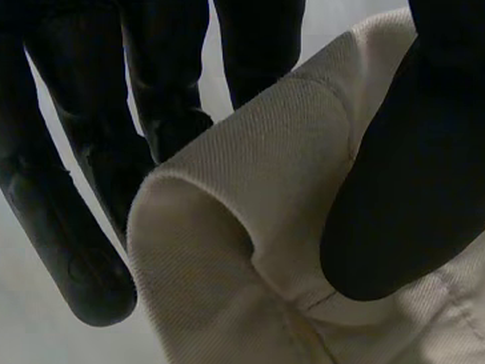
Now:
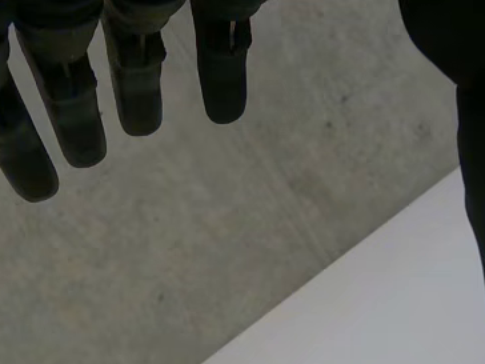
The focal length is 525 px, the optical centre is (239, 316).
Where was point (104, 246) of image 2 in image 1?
out of view
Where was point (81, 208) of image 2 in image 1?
out of view
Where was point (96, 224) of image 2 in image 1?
out of view
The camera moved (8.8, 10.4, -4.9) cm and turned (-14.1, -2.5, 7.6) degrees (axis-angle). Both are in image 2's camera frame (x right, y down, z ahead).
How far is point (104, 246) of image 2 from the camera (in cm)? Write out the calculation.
In image 1: out of view, so can't triangulate
Estimated depth ≈ 63.5 cm
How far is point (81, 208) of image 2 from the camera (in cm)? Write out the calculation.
In image 1: out of view, so can't triangulate
Estimated depth ≈ 62.1 cm
